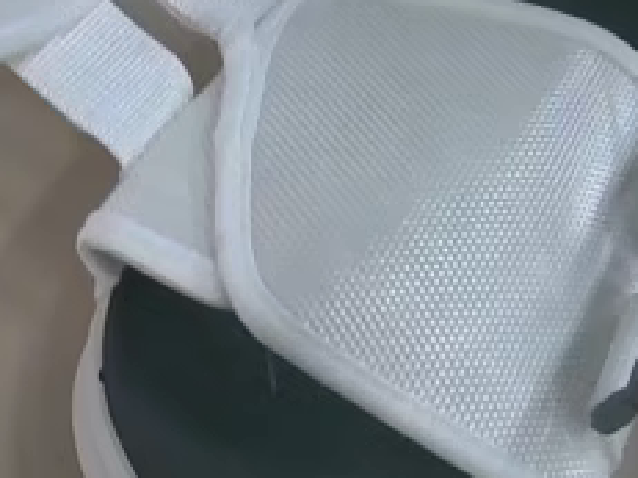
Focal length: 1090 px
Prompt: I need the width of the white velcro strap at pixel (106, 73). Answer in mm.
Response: 21 mm

